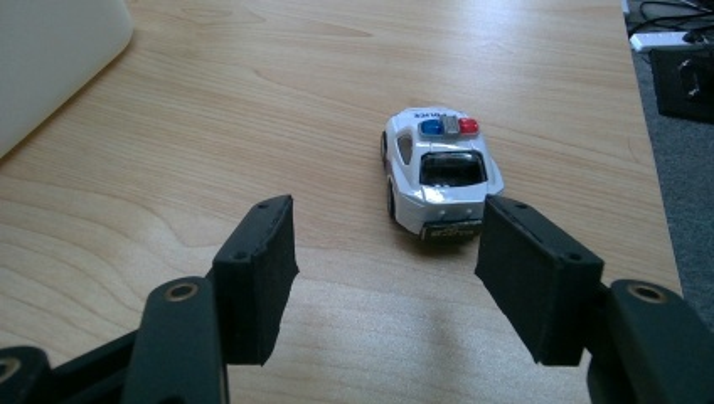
Compute the depth of the spot at (258, 17) in camera coordinates. [m] No need to be exact. Just the number. -> 0.24
What is the Euclidean distance between the white toy police car at pixel (438, 172) and the spot at (452, 103) in m? No need to be exact. Just the number. -> 0.08
Estimate how far from the lens the white toy police car at pixel (438, 172) is. [m] No need to be exact. Just the number. -> 0.13
